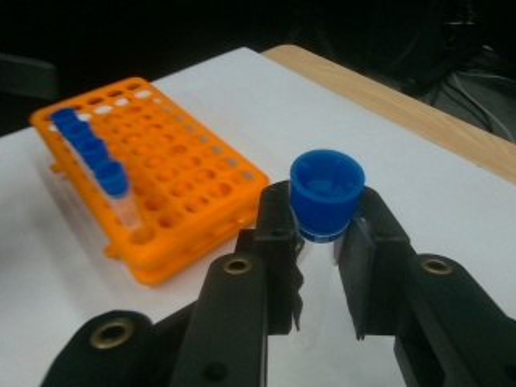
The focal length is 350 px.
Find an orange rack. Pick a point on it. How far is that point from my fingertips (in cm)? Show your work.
Where the fingertips would meet: at (309, 213), depth ≈ 11.2 cm
Orange rack: at (197, 184), depth ≈ 28.3 cm
Ahead = object depth - fingertip depth = 28.3 - 11.2 = 17.1 cm
Right of the fingertips ≈ -7.6 cm
Down from the fingertips ≈ -1.3 cm
Distance = √(ahead² + right² + down²) = √(17.1² + (-7.6)² + (-1.3)²) = 18.8 cm
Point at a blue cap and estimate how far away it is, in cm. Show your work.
Location: (328, 176)
Opposite edges: (327, 150), (327, 241)
Apparent span = 241 - 150 = 91 px
Real span ≈ 2.0 cm
Depth = focal length · real span / apparent span = 350 · 2.0 / 91 = 7.7 cm
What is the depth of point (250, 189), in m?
0.278
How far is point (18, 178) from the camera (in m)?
0.360
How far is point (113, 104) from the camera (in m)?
0.371
